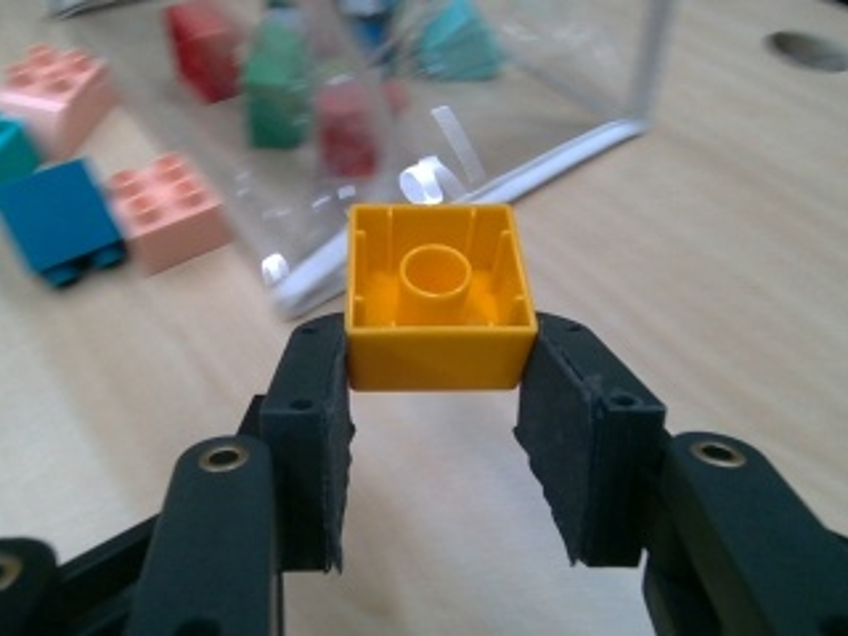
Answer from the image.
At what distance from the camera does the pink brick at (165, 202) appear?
19.4 centimetres
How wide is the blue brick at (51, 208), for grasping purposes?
3.0 centimetres
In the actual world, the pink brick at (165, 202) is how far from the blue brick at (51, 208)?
3.6 centimetres
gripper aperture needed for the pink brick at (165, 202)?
3.2 centimetres
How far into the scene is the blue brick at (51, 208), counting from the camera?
18.9 centimetres
